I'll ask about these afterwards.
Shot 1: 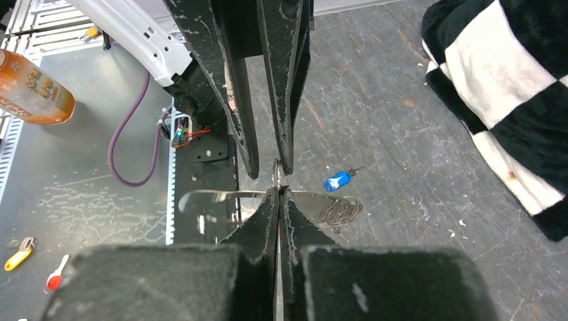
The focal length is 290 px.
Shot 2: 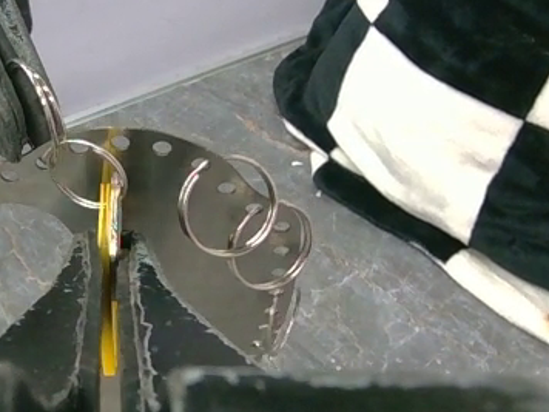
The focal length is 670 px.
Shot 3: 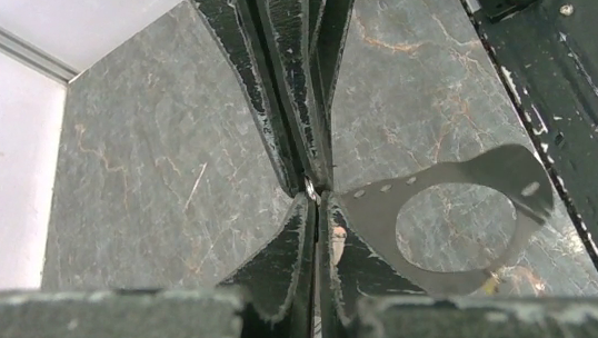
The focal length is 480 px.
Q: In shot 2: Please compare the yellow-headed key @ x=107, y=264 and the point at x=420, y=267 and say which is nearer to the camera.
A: The yellow-headed key @ x=107, y=264
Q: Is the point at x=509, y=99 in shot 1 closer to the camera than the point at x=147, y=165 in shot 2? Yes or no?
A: No
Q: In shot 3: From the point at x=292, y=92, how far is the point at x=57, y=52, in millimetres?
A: 949 millimetres
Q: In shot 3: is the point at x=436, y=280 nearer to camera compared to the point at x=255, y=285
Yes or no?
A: No
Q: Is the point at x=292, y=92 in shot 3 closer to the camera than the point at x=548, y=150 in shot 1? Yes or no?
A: Yes
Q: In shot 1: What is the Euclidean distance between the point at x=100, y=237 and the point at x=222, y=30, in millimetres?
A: 513 millimetres
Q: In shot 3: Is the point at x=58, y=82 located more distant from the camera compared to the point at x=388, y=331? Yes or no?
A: Yes
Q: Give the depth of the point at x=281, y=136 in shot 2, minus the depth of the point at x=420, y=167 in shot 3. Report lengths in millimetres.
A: 257 millimetres
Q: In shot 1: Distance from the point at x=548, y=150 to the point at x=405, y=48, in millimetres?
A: 308 millimetres
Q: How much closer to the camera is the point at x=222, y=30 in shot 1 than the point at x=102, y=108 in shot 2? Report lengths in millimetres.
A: 650 millimetres
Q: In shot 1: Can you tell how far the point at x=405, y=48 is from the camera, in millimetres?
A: 591 millimetres
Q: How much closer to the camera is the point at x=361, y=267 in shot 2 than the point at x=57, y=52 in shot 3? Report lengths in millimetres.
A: 333 millimetres
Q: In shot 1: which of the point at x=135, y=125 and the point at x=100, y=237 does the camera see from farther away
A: The point at x=135, y=125
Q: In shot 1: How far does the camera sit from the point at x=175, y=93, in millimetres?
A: 453 millimetres
